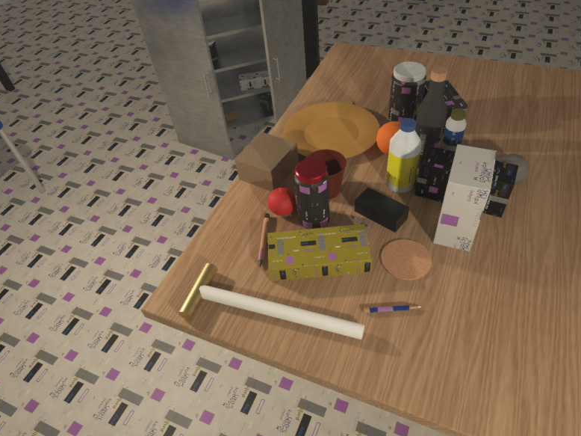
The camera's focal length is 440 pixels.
Relative to the box seen at (465,197), the plate seen at (332,129) is further back by 15.1 inches.
Relative to the spot at pixel (436,381), the bottle seen at (403,157) is further back by 8.3 inches.
The range from the camera to the pen seen at (263,238) is 35.3 inches.
